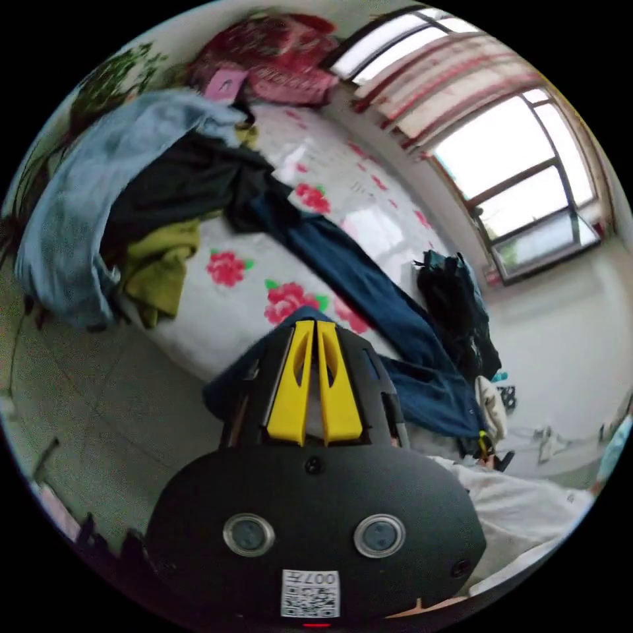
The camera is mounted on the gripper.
Q: How far into the scene is point (x=241, y=319), counting from the camera, in cm?
A: 30.4 cm
Q: Can you tell me whether point (x=348, y=227) or point (x=446, y=238) is closer to the camera?
A: point (x=348, y=227)
Q: In this image, which is closer: point (x=185, y=258) or point (x=336, y=290)?
A: point (x=185, y=258)
Q: Determine the distance from point (x=185, y=258) to point (x=333, y=192). (in cm)
A: 57.4 cm
Q: Could you work out the distance between point (x=444, y=208) and point (x=446, y=238), in cm?
A: 29.6 cm
Q: Quick one: depth of point (x=444, y=208), in cm?
A: 123.1 cm
Q: What's the z-distance of point (x=333, y=192) from the camera, in cm?
A: 59.2 cm
